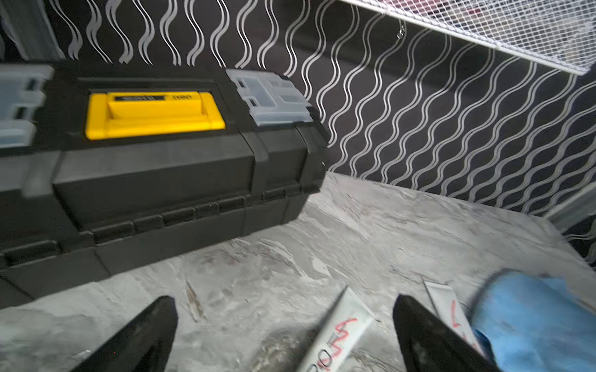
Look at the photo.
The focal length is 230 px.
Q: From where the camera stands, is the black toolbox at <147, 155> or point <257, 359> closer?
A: the black toolbox at <147, 155>
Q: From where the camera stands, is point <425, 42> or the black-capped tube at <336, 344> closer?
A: the black-capped tube at <336, 344>
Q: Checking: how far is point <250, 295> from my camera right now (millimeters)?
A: 320 millimeters
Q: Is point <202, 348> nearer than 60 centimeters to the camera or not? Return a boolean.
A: true
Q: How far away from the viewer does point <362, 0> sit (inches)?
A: 9.2 inches
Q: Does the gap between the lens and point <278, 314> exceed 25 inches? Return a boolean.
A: false
